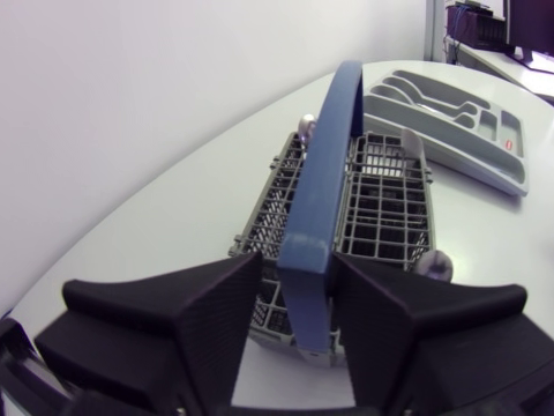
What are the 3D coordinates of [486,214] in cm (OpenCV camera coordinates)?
(30.5, 1.6, 29.3)

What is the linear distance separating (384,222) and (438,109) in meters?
0.450

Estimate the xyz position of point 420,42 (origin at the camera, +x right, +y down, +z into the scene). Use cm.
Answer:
(77.6, -89.7, 105.7)

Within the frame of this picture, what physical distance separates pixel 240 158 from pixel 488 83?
2.675ft

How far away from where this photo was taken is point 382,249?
18.6cm

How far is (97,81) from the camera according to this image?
12.70 inches

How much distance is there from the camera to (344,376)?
21.5 centimetres

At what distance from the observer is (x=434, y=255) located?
152 millimetres

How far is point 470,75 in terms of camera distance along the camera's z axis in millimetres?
612

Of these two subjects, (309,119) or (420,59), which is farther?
(420,59)

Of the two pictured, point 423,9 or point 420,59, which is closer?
point 423,9

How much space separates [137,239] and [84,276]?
0.415ft

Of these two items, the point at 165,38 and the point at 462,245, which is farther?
the point at 165,38

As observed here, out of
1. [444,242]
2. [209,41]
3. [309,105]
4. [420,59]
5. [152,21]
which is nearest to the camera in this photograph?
[444,242]

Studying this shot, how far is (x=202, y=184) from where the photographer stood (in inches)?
17.49

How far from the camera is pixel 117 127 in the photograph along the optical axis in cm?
39.2

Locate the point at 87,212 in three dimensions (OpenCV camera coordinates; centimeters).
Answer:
(-37.2, 1.5, 41.4)

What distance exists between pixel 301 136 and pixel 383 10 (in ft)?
2.993

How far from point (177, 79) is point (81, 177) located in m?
0.258

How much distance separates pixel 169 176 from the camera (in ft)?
1.579

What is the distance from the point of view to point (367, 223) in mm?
190

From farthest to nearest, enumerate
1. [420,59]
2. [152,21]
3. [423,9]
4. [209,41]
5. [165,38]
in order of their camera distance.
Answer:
[420,59] > [423,9] > [209,41] > [165,38] > [152,21]

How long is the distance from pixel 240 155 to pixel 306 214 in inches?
16.23
